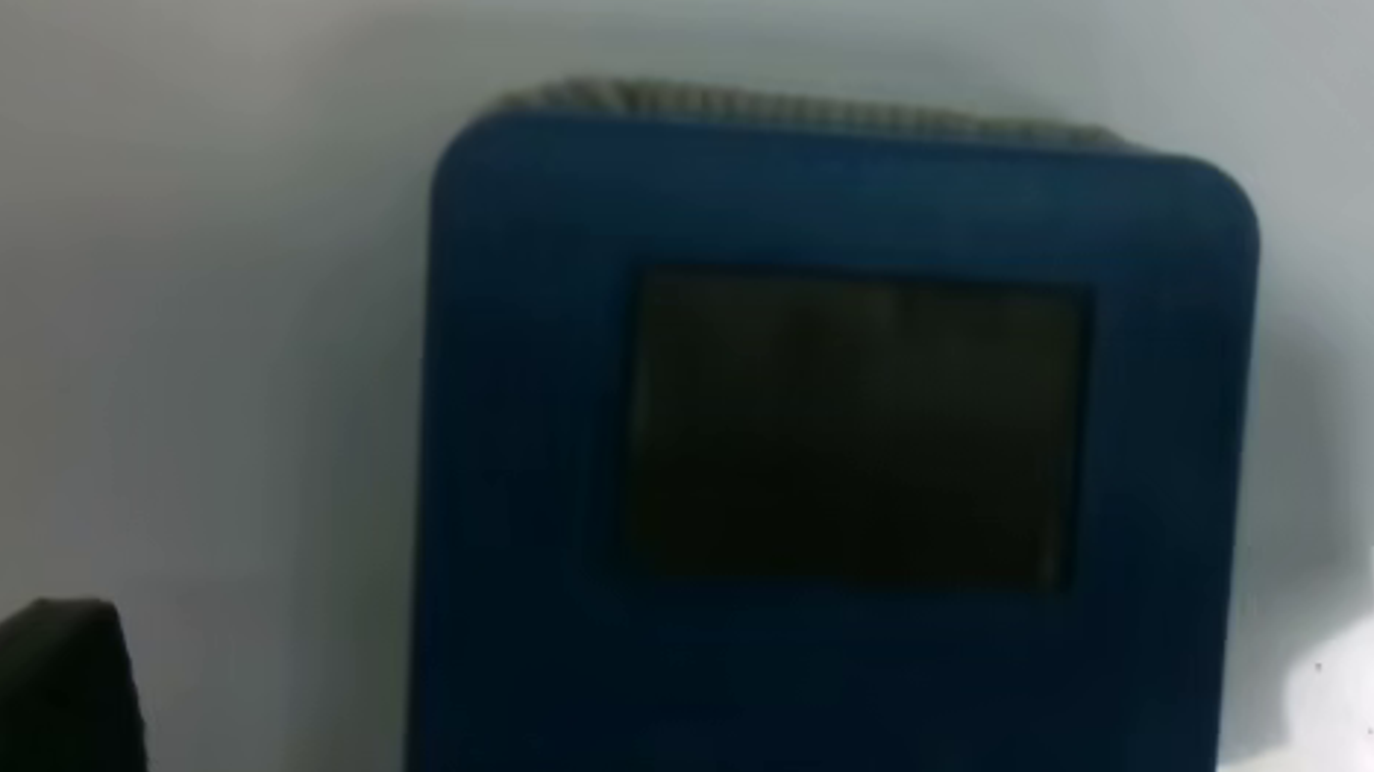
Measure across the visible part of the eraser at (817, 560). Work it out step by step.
Real span ≈ 5.1 cm
Edges: (420, 544), (1229, 578)
Apparent span = √((1229 − 420)² + (578 − 544)²) = 810 px
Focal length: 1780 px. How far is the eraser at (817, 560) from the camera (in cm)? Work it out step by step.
Depth = focal length × real span ÷ apparent span = 1780 × 5.1 ÷ 810 = 11.2 cm
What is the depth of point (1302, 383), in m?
0.141
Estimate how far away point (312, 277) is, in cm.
13.2
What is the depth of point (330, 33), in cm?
13.1
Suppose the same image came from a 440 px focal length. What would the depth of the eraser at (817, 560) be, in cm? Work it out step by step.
Depth = focal length × real span ÷ apparent span = 440 × 5.1 ÷ 810 = 2.8 cm
